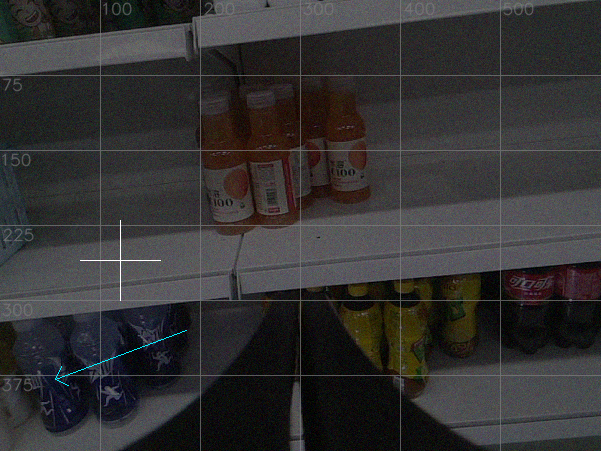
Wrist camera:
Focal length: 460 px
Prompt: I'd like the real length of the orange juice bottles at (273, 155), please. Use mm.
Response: roughly 199mm

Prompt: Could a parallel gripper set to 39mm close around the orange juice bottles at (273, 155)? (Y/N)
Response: N

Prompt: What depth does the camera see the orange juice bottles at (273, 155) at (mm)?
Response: roughly 656mm

